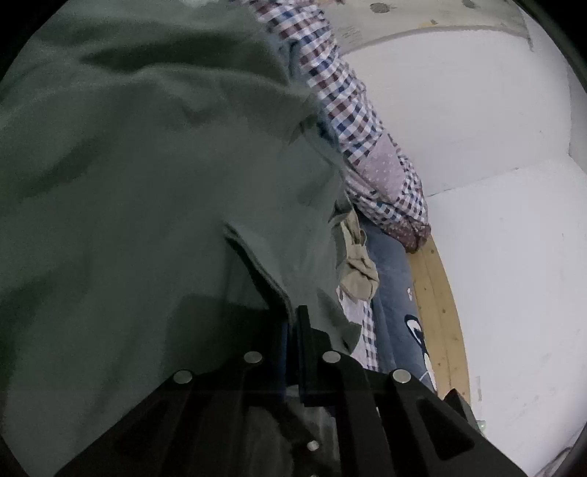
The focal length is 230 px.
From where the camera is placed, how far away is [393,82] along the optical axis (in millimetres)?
787

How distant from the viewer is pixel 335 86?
511 mm

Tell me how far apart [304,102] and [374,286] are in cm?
44.2

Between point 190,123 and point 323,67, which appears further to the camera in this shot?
point 323,67

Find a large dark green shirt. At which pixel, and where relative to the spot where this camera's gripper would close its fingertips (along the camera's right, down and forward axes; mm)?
(147, 184), offset (-68, -69, -41)

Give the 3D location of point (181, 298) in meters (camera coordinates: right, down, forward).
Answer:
(-0.055, 0.022, 0.106)

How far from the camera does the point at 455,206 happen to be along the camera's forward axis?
1.188m

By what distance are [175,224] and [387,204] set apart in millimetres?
899

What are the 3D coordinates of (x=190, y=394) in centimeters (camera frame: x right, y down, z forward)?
(-3.2, 4.6, 5.9)

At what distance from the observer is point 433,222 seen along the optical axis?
1234mm

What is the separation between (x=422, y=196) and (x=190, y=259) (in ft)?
3.598

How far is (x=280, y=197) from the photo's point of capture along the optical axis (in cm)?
20.2

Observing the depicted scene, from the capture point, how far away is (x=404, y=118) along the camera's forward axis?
939mm

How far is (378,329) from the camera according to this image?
0.710 metres

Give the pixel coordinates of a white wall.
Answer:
(477, 147)

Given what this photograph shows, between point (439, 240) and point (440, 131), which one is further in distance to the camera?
point (439, 240)

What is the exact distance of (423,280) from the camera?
1.030 metres

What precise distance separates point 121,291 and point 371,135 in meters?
0.783
